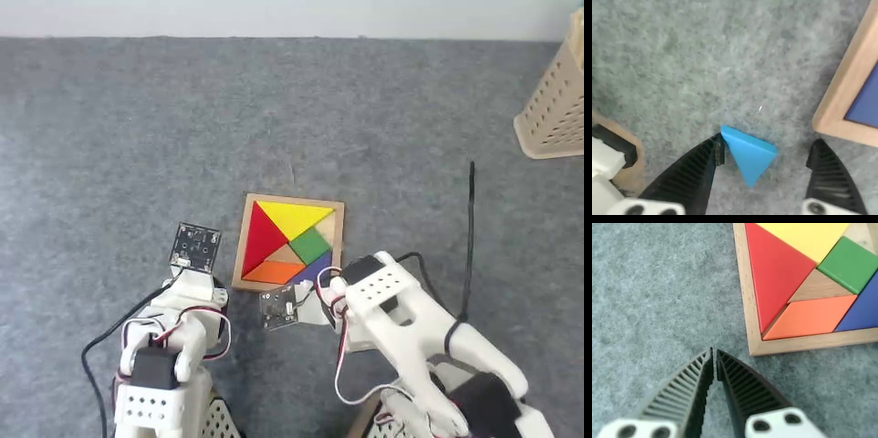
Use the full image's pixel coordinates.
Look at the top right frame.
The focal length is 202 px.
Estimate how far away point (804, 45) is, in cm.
9.1
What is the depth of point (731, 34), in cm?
9.1
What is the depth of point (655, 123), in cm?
11.9
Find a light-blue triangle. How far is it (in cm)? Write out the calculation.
Position in the image: (748, 152)
Endpoints: (733, 158), (766, 141)
Size in pixels = √((766 - 733)² + (158 - 141)²) = 37 px
Physical size ≈ 2.1 cm
Distance = focal length × physical size / size in pixels = 202 × 2.1 / 37 = 11.5 cm
